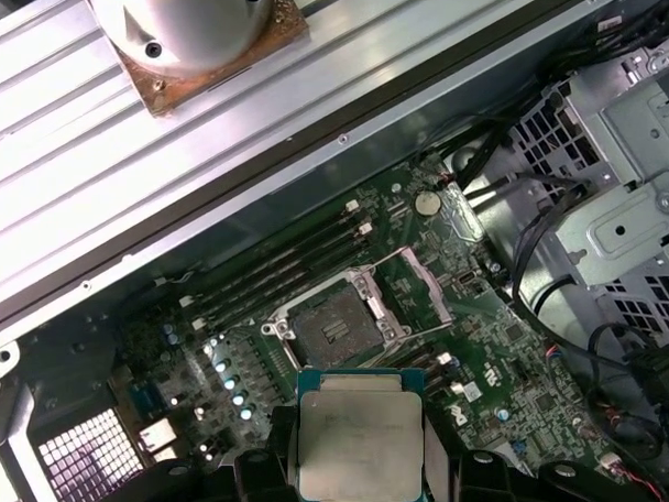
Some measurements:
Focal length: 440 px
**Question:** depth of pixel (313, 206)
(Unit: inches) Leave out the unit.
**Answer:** 13.5

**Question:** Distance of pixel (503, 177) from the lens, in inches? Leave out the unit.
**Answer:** 14.5

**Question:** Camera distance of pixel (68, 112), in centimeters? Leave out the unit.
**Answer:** 38.3

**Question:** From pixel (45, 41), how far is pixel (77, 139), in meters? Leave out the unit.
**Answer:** 0.097

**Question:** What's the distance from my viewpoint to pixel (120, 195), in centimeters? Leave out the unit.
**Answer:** 37.5

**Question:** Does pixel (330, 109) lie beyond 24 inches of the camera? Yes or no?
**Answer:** no

